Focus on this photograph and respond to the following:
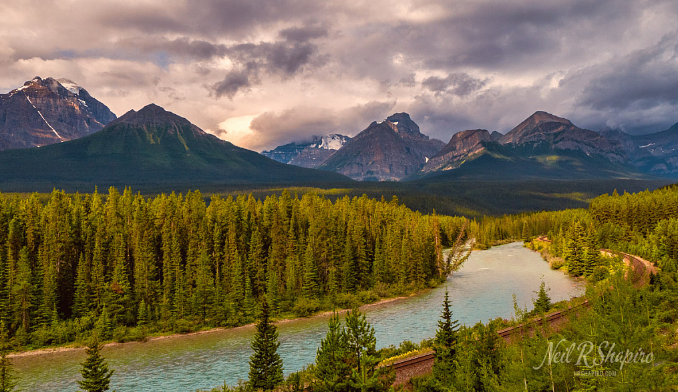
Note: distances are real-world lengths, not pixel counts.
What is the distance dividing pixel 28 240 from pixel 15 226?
330 centimetres

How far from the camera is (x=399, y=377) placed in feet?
114

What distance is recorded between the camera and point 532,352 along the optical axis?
22.7 meters

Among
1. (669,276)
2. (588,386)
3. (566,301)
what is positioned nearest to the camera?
(588,386)

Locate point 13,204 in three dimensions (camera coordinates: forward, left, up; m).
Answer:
(77.37, 62.92, -1.70)

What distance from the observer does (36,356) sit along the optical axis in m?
57.4

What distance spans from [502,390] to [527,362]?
209 cm

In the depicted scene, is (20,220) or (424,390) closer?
(424,390)

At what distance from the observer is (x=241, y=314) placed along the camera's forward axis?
7189 cm

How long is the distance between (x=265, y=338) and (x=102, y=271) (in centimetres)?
4761

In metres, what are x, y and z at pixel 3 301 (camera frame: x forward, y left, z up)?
(63.22, 52.88, -16.66)

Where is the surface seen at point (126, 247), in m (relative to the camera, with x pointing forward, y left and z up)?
(76.00, 40.27, -9.77)

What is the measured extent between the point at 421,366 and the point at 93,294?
59.5 metres

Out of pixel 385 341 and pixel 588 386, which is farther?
pixel 385 341

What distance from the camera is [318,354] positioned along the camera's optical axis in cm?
2563

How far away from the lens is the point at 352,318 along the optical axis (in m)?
23.5

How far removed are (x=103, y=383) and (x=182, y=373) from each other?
19.2 meters

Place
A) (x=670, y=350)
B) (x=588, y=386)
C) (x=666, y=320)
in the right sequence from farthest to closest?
(x=666, y=320), (x=670, y=350), (x=588, y=386)

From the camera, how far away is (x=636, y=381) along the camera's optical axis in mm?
16974

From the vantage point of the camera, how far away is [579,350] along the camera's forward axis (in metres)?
22.7

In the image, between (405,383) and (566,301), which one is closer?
(405,383)

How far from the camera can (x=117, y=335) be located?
6329cm

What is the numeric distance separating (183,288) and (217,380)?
3334 centimetres
